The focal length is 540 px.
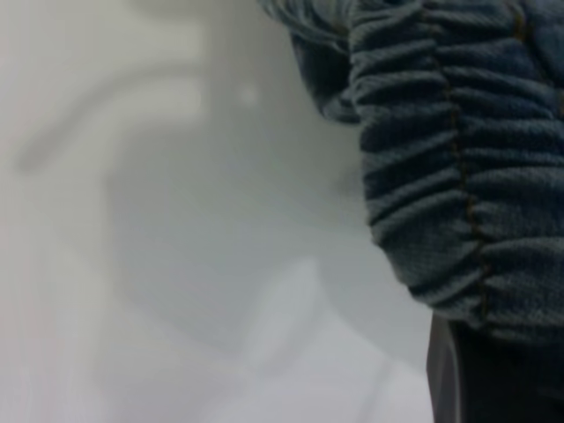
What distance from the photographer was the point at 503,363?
98 millimetres

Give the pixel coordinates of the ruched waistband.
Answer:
(449, 176)

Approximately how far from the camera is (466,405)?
8.2 centimetres

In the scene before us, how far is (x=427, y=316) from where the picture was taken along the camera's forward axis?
13.71 inches

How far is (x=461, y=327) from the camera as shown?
10.8 centimetres

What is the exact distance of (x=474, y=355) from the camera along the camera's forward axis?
98mm
